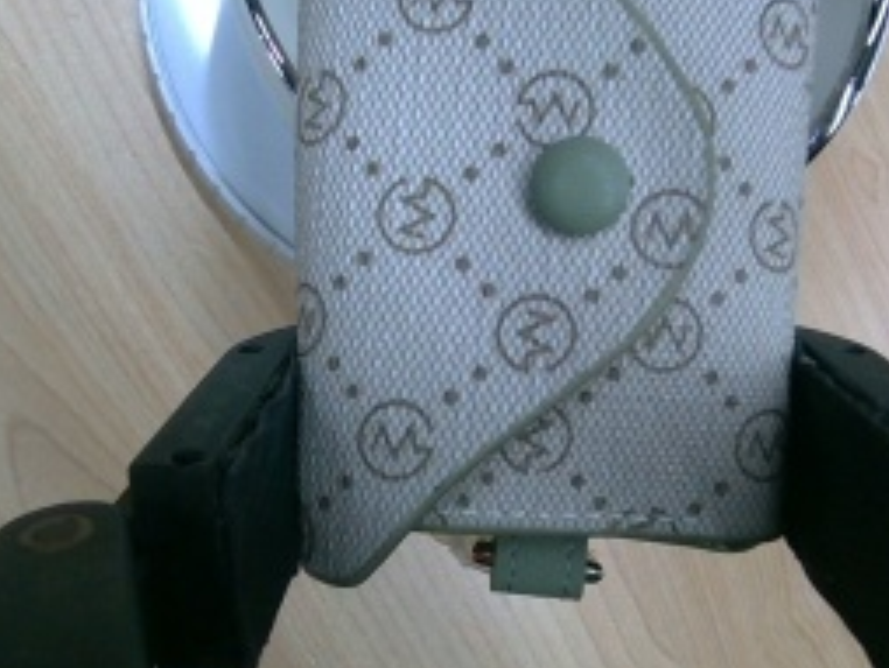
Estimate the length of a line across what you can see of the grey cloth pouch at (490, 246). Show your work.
True size ~ 5.4 cm
Endpoints: (302, 246), (796, 246)
Apparent size = 796 - 302 = 494 px
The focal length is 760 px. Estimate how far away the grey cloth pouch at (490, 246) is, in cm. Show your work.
Distance = focal length * true size / apparent size = 760 * 5.4 / 494 = 8.3 cm
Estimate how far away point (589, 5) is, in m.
0.08
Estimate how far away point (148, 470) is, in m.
0.07
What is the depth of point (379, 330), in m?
0.08
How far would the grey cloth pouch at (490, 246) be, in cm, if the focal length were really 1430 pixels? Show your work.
Distance = focal length * true size / apparent size = 1430 * 5.4 / 494 = 15.6 cm
